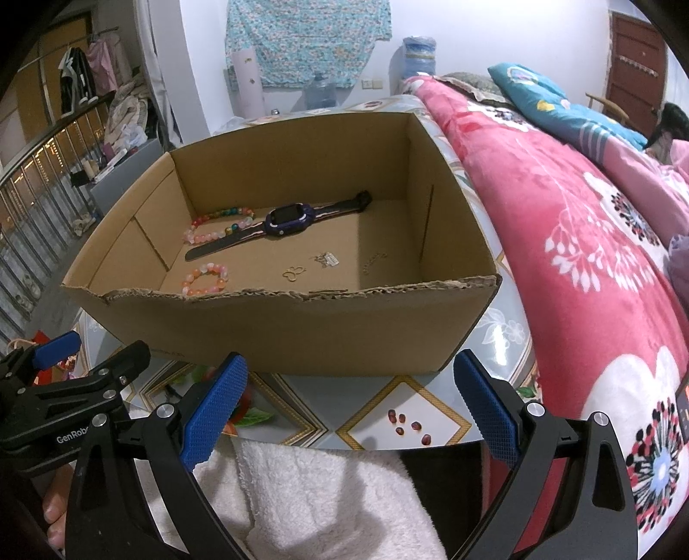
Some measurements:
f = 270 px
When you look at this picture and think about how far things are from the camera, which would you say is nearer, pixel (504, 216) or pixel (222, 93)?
pixel (504, 216)
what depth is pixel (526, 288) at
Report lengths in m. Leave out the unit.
0.221
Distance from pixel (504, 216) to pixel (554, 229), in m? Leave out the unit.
0.066
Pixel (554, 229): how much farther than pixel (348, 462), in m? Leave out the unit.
0.070
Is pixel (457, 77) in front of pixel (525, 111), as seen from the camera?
no
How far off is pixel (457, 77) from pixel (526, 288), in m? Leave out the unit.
0.817
